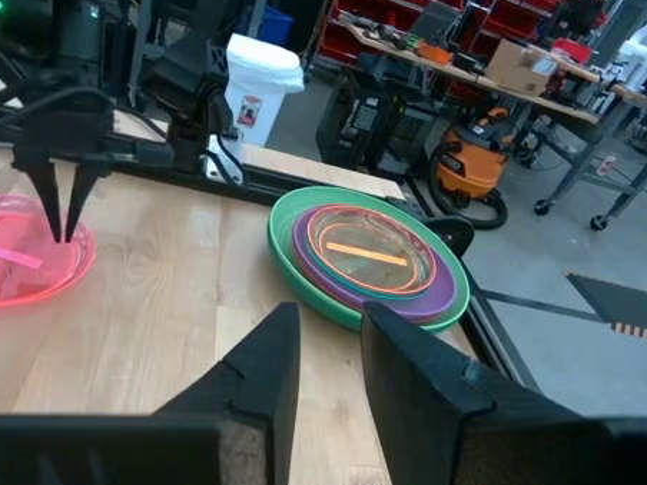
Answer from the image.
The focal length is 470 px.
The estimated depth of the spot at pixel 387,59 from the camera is 338 centimetres.
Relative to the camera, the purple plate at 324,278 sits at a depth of 47 centimetres.
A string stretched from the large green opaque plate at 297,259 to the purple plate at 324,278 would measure 4 centimetres.
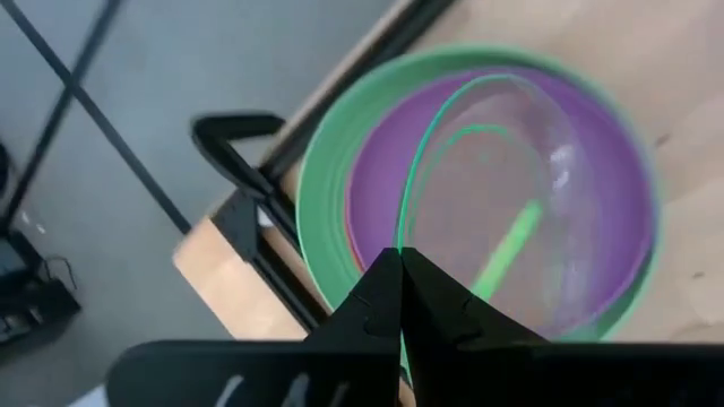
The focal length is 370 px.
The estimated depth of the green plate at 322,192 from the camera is 30 centimetres.
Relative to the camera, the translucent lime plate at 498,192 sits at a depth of 26 centimetres.
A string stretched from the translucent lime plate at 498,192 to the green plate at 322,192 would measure 14 centimetres.
